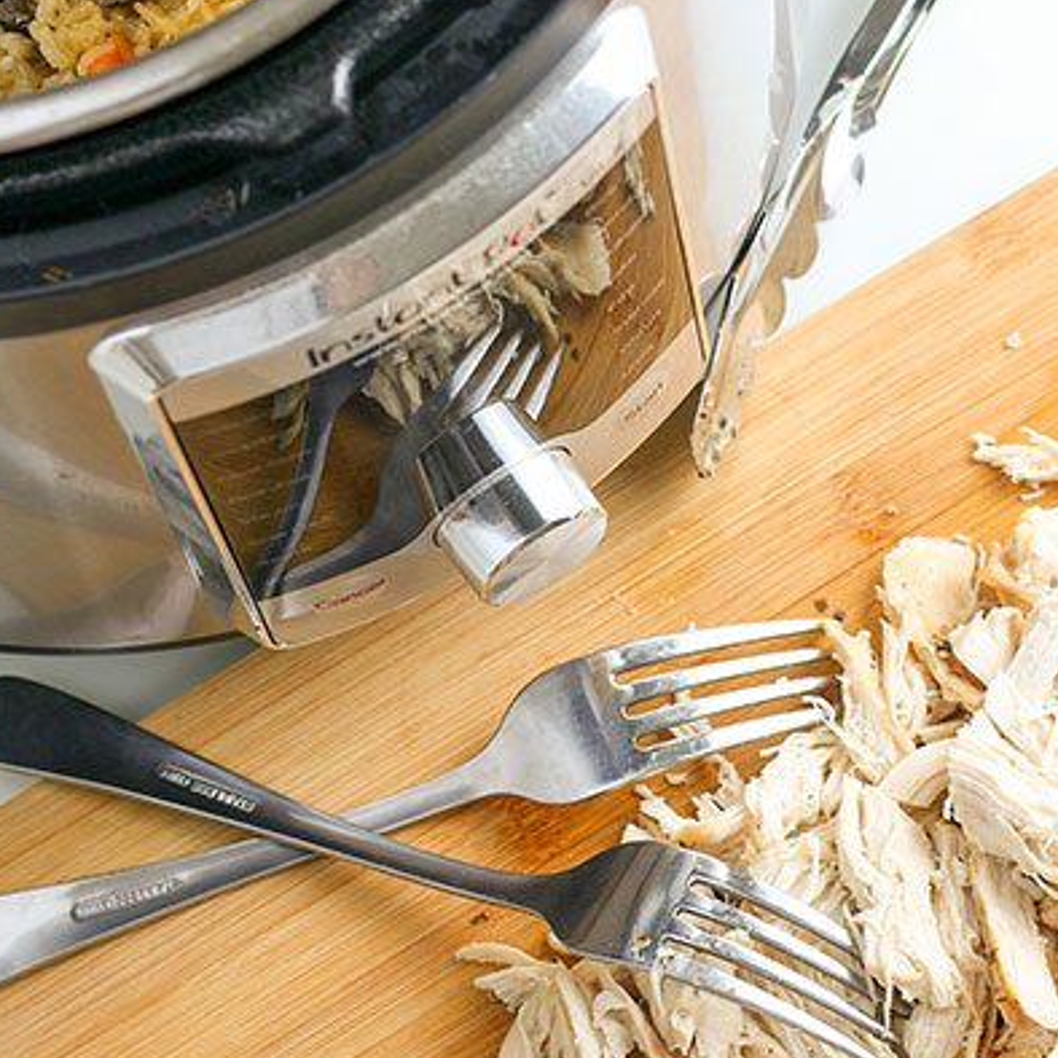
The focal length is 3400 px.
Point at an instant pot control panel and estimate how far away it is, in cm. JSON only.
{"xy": [430, 369], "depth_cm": 59.7}
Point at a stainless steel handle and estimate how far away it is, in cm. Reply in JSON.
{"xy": [95, 900], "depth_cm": 68.0}
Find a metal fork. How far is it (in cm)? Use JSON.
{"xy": [522, 758], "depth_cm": 68.6}
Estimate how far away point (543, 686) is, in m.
0.686
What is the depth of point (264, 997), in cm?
68.1
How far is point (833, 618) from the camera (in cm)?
69.8
